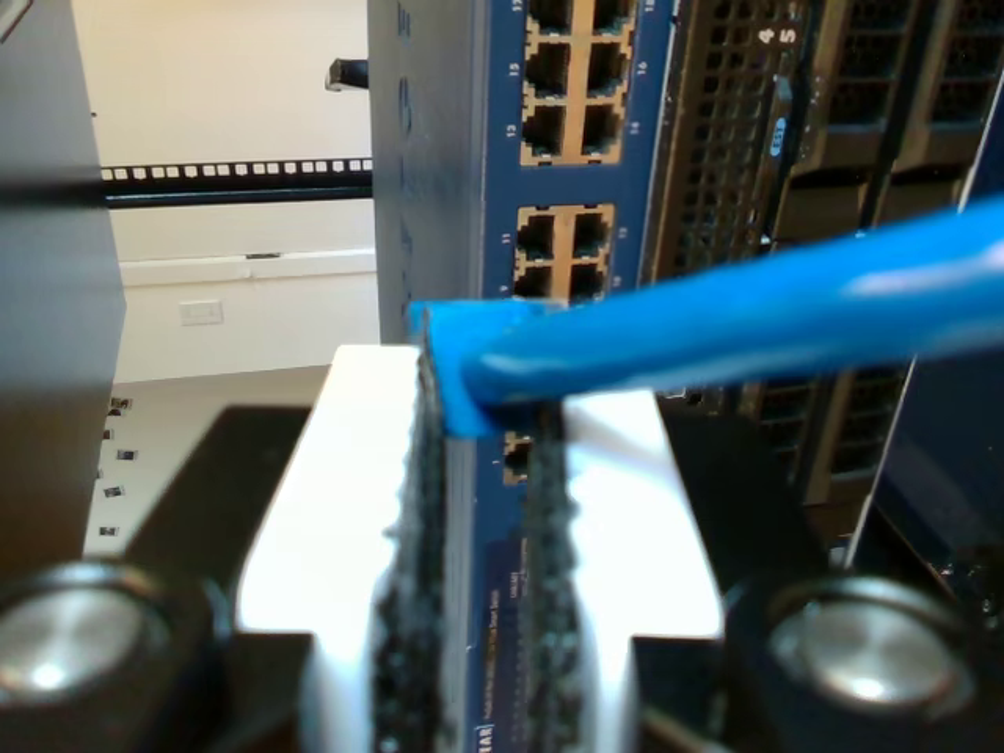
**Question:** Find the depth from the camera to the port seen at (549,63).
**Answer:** 0.8 feet.

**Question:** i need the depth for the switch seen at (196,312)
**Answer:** 10.4 feet.

